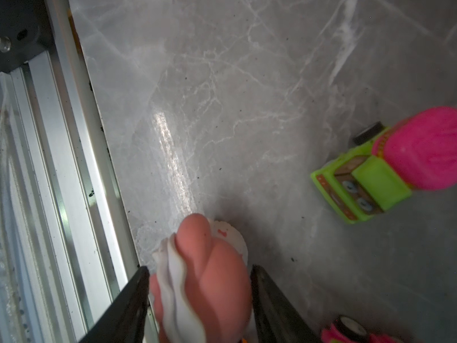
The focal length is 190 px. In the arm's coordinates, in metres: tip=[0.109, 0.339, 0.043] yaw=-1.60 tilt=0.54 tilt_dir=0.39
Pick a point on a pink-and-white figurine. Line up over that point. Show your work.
Pink-and-white figurine: at (214, 282)
Spot straight below the gripper: (198, 276)
Error right in the image ≈ 0.011 m
Error up in the image ≈ 0.007 m (measured parallel to the ground, though from here the point appears below the landing spot)
Image right, in the arm's axes = (cos(yaw), sin(yaw)) = (cos(-1.60), sin(-1.60)) = (-0.029, -1.000)
Image up, in the arm's axes = (-sin(yaw), cos(yaw)) = (1.000, -0.029)
Move = error right × image right + error up × image up = 0.011 × (-0.029, -1.000) + 0.007 × (1.000, -0.029) = (0.007, -0.011) m
New position = tip + move = (0.109, 0.339) + (0.007, -0.011) = (0.116, 0.328) m
Length of the move = √(0.007² + (-0.011)²) = 0.013 m
Lined up before the move (within 0.02 m)? 0.013 < 0.02, so yes
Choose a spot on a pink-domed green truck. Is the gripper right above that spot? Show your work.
Pink-domed green truck: at (396, 166)
Spot straight below the gripper: (198, 276)
Error right in the image ≈ 0.080 m
Error up in the image ≈ 0.049 m
Image right, in the arm's axes = (cos(yaw), sin(yaw)) = (cos(-1.60), sin(-1.60)) = (-0.029, -1.000)
Image up, in the arm's axes = (-sin(yaw), cos(yaw)) = (1.000, -0.029)
Move = error right × image right + error up × image up = 0.080 × (-0.029, -1.000) + 0.049 × (1.000, -0.029) = (0.047, -0.081) m
New position = tip + move = (0.109, 0.339) + (0.047, -0.081) = (0.156, 0.258) m
Length of the move = √(0.047² + (-0.081)²) = 0.094 m
Lined up (within 0.02 m)? 0.094 ≥ 0.02, so no
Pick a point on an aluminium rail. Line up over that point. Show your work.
Aluminium rail: at (51, 178)
Spot straight below the gripper: (198, 276)
Error right in the image ≈ -0.129 m
Error up in the image ≈ 0.043 m
Image right, in the arm's axes = (cos(yaw), sin(yaw)) = (cos(-1.60), sin(-1.60)) = (-0.029, -1.000)
Image up, in the arm's axes = (-sin(yaw), cos(yaw)) = (1.000, -0.029)
Move = error right × image right + error up × image up = -0.129 × (-0.029, -1.000) + 0.043 × (1.000, -0.029) = (0.047, 0.128) m
New position = tip + move = (0.109, 0.339) + (0.047, 0.128) = (0.156, 0.467) m
Length of the move = √(0.047² + 0.128²) = 0.136 m
Lined up before the move (within 0.02 m)? 0.136 ≥ 0.02, so no
